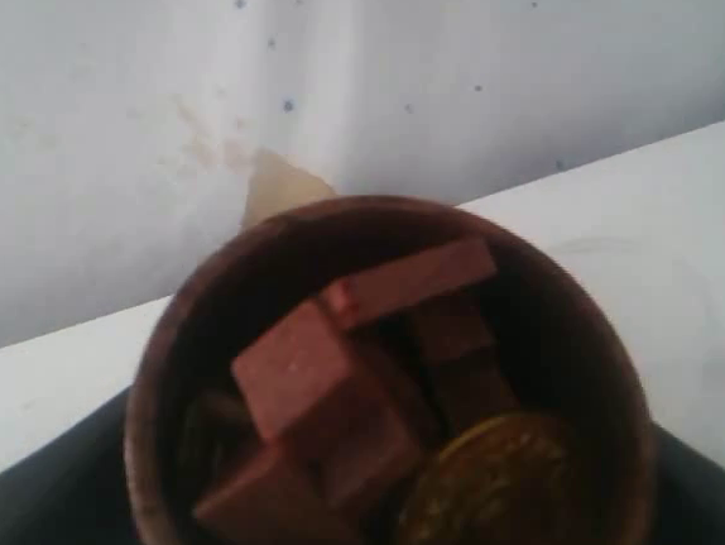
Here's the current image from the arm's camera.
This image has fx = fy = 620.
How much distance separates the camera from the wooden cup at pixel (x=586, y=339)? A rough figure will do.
9 centimetres
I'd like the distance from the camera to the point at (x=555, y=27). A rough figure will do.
62 centimetres
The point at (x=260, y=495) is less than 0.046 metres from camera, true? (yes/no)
No
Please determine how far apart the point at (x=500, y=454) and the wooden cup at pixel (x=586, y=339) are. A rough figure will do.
2 centimetres
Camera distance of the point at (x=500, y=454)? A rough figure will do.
8 centimetres
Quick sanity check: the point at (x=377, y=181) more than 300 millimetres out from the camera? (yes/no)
Yes
